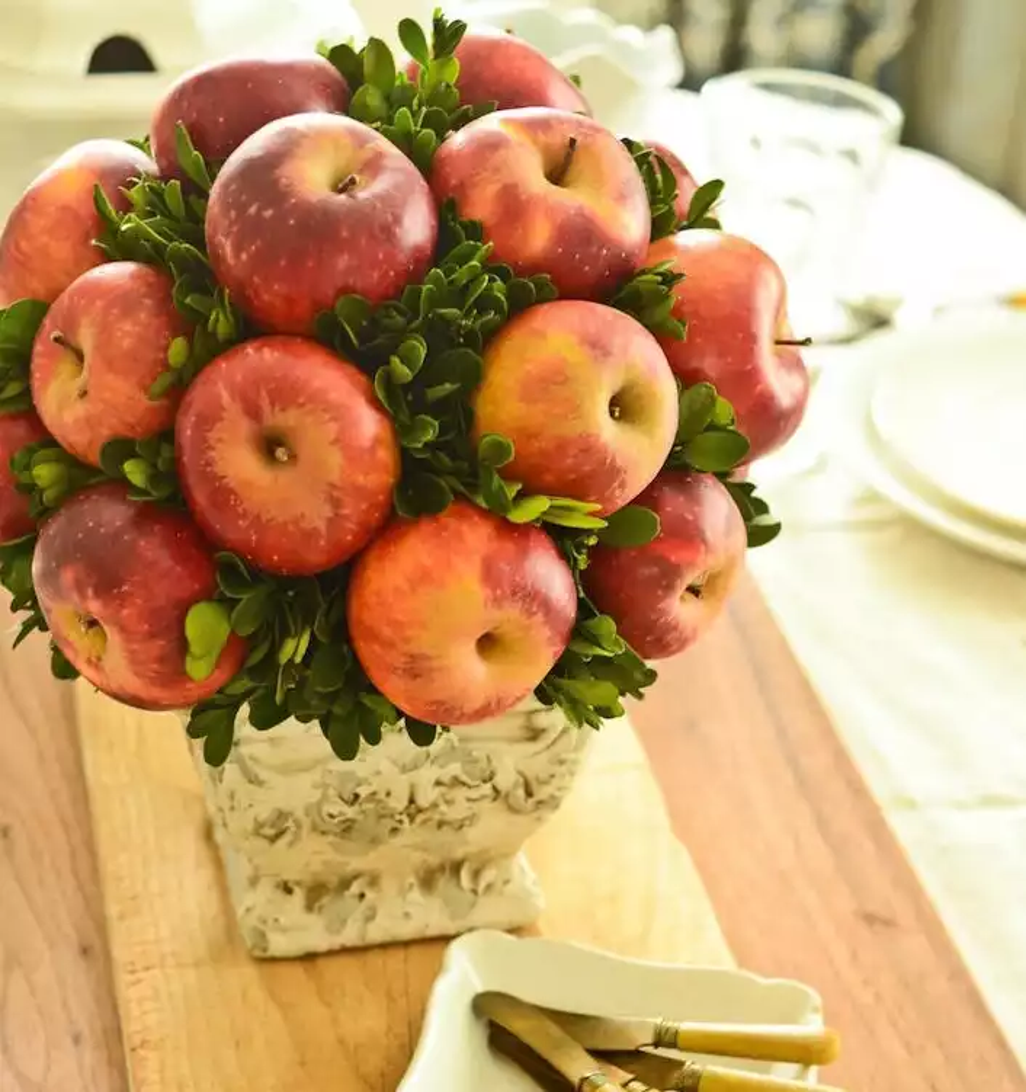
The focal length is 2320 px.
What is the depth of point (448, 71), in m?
0.772
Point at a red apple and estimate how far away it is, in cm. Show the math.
Pixel: (285, 454)
Endpoints: (233, 349), (340, 561)
Apparent span = sqrt((340 - 233)^2 + (561 - 349)^2) = 237 px
Real span: about 7.2 cm
Distance from the camera = focal length * real span / apparent span = 2320 * 7.2 / 237 = 70.5 cm
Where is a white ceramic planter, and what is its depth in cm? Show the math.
Pixel: (387, 830)
Endpoints: (224, 860), (564, 796)
Apparent span = sqrt((564 - 224)^2 + (860 - 796)^2) = 346 px
Real span: about 12.4 cm
Distance from the camera = focal length * real span / apparent span = 2320 * 12.4 / 346 = 83.1 cm
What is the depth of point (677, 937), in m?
0.882
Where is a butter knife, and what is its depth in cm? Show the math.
Pixel: (705, 1038)
Endpoints: (545, 1012), (839, 1047)
Apparent span = sqrt((839 - 545)^2 + (1047 - 1012)^2) = 296 px
Real span: about 10.4 cm
Distance from the camera = focal length * real span / apparent span = 2320 * 10.4 / 296 = 81.5 cm
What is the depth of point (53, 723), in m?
0.968
